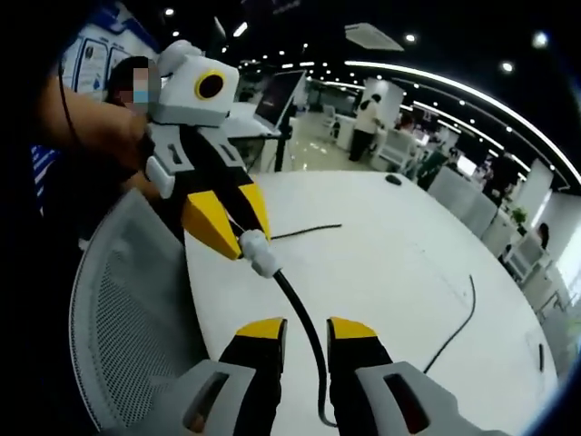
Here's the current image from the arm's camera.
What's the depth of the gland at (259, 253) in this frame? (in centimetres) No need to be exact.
Close to 12 centimetres.
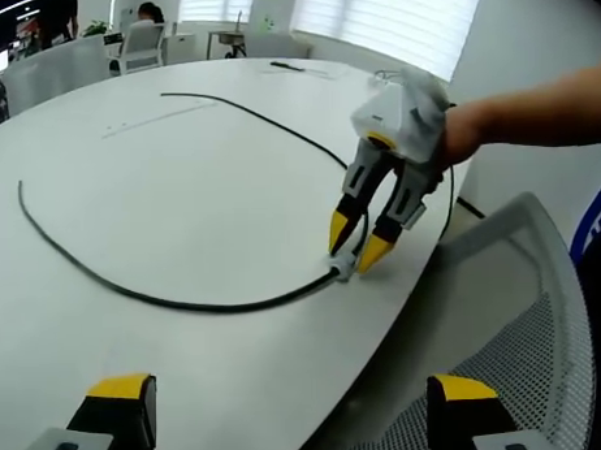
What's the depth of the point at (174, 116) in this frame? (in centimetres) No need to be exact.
Close to 53 centimetres.
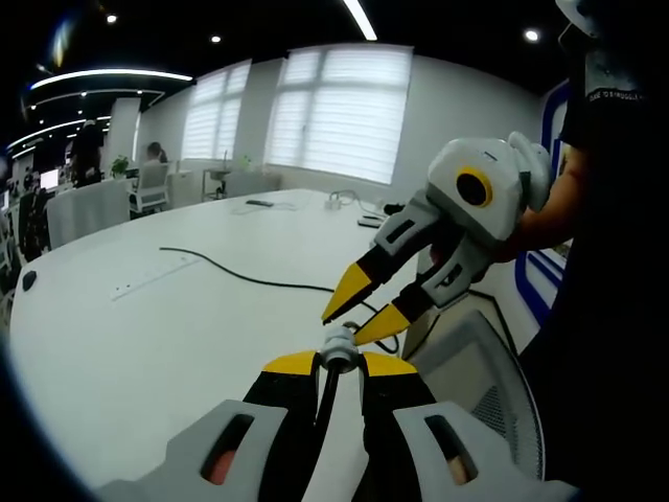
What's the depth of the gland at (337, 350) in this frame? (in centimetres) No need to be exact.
Close to 12 centimetres.
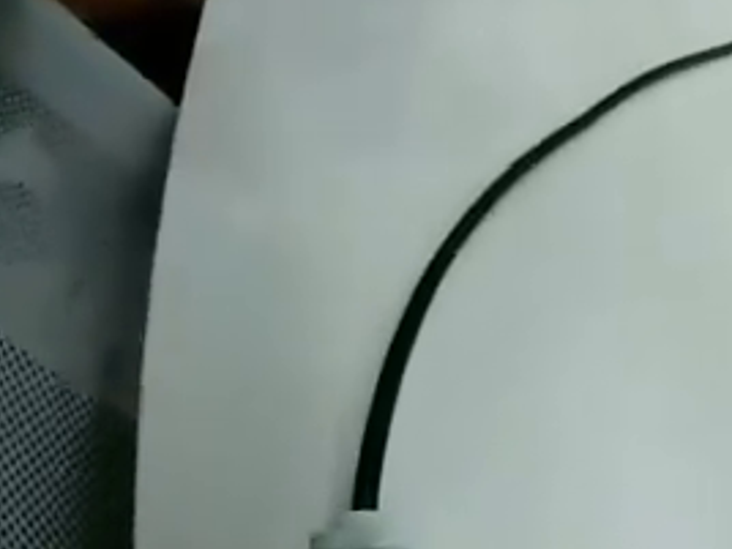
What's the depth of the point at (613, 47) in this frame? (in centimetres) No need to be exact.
Close to 27 centimetres.
